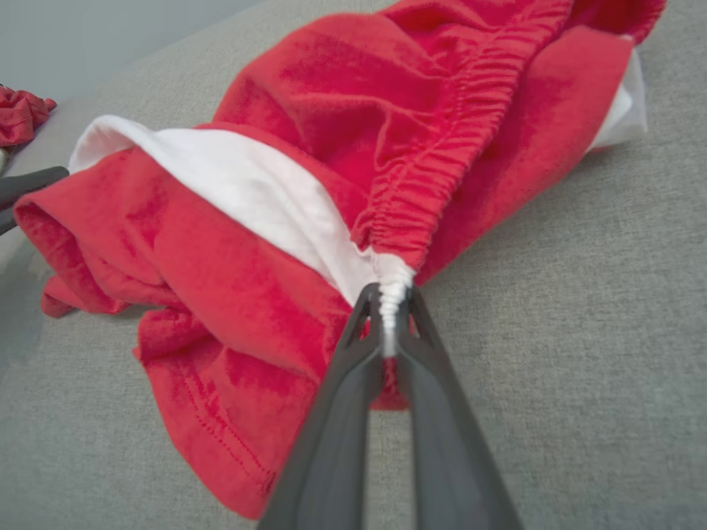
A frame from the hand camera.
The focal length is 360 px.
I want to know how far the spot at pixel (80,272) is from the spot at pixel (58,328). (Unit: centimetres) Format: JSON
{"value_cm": 7}
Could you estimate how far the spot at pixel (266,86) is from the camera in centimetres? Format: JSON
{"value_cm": 13}
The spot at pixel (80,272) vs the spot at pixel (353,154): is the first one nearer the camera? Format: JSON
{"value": false}
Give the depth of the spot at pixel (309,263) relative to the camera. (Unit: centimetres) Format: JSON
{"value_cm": 11}
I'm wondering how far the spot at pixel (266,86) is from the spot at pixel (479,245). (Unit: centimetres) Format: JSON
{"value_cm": 10}
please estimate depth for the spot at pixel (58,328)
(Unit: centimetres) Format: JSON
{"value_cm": 22}
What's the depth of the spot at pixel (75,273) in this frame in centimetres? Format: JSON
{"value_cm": 18}
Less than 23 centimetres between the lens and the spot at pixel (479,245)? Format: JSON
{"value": true}
